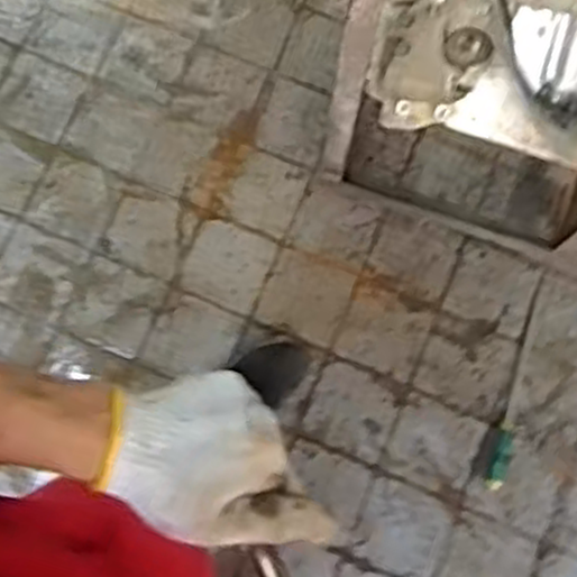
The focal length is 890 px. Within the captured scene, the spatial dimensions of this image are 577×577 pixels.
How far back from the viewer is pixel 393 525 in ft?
5.058

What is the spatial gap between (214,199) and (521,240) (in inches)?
22.87

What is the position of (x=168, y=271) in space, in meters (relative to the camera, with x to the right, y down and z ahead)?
(-0.221, -0.033, 1.640)

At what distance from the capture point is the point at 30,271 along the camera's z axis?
1.634m

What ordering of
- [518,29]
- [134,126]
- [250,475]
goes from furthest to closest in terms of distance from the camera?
[134,126] > [518,29] > [250,475]

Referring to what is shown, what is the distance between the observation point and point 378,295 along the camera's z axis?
1.635 meters

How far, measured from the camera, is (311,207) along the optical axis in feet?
5.453

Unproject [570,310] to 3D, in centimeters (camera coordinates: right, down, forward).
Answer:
(51.6, 3.9, 163.6)

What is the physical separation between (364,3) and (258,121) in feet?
2.312

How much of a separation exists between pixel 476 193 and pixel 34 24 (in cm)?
93.4

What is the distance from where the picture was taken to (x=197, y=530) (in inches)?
20.02

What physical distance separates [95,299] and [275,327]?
33.4 centimetres

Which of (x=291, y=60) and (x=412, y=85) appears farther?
(x=291, y=60)

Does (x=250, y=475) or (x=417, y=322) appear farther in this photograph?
(x=417, y=322)

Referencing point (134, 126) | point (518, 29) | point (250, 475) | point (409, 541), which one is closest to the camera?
point (250, 475)

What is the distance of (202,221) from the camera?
1663 millimetres

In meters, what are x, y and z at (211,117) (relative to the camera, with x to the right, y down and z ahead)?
(-0.150, -0.334, 1.717)

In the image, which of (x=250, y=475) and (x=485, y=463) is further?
(x=485, y=463)

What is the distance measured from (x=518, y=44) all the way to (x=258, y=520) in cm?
96.7

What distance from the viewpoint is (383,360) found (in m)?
1.610

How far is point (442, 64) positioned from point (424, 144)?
0.440m

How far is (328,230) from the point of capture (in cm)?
165.8

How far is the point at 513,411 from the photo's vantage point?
1.598m
